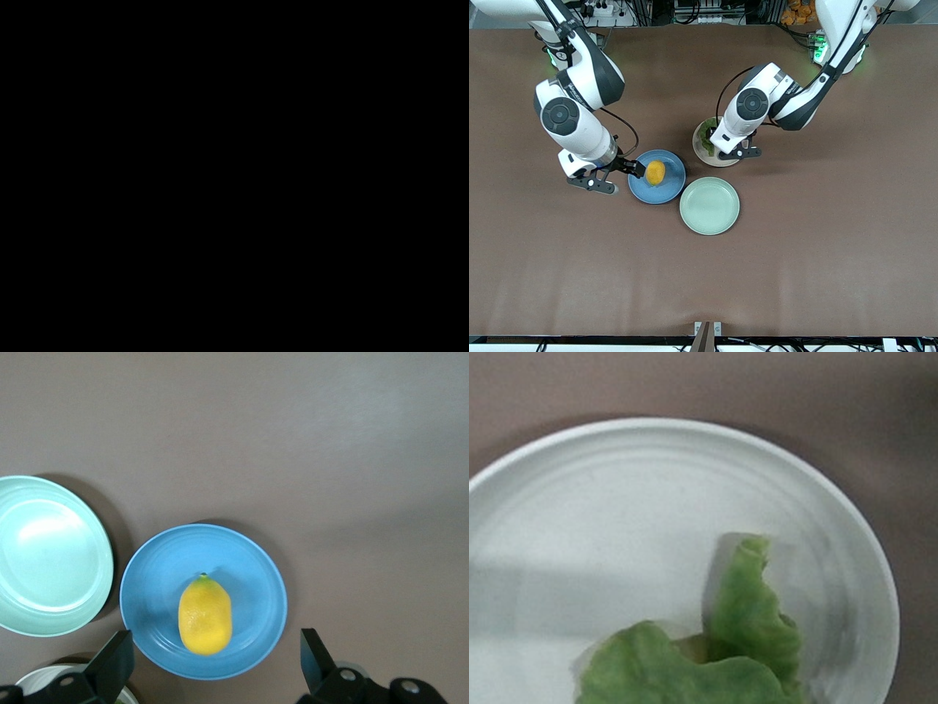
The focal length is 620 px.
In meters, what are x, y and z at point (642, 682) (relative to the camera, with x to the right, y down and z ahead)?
(-0.025, 0.064, 0.255)

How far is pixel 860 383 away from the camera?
0.763ft

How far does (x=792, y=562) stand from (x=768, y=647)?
36 millimetres

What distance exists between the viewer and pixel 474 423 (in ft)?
0.72

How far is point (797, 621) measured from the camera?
0.857 feet

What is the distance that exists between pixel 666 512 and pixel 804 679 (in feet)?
0.32

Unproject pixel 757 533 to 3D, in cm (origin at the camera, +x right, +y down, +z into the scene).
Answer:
(2.1, 0.2, 24.5)

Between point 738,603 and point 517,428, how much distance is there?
0.11 m

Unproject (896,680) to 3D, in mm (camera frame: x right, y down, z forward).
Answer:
(88, 70, 289)

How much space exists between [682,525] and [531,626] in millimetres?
75

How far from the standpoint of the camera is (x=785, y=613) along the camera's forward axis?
25.9 cm

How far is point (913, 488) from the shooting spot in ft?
0.83

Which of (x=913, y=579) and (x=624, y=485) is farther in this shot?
(x=913, y=579)

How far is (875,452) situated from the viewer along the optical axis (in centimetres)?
24.4

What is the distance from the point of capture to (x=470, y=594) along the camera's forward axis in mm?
236

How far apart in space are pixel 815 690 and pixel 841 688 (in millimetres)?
11

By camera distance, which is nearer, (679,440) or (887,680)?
(679,440)

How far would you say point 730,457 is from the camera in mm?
228

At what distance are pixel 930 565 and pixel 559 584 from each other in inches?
6.06

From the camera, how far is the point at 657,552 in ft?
0.80

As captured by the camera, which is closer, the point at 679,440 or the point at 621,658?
the point at 679,440
